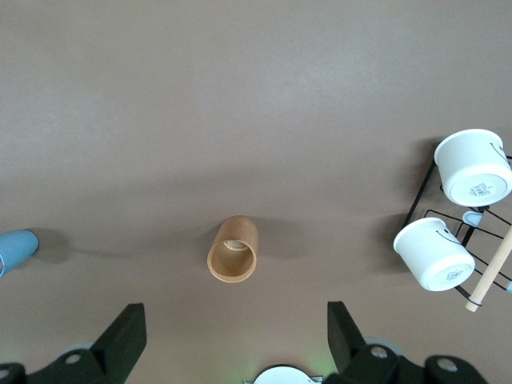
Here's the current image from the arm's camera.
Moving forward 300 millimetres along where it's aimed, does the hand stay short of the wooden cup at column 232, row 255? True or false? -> True.
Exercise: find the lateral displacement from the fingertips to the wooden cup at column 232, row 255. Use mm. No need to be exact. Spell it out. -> Left thirty-three millimetres.
